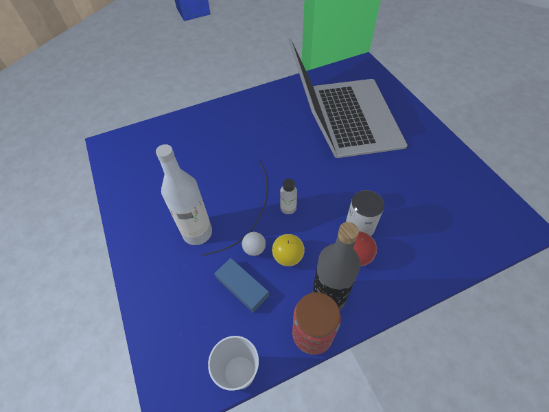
Q: Tell me the distance from the camera to the cup at 233,363.
A: 719 millimetres.
Q: depth from camera for the jar at 316,323
A: 626 millimetres.
Q: Between the point at 367,90 and the bottle at 183,199, which is at greater depth?
A: The point at 367,90.
Q: By how much does the camera's distance to the point at 346,400 exceed its distance to the point at 358,223?
A: 594 millimetres.
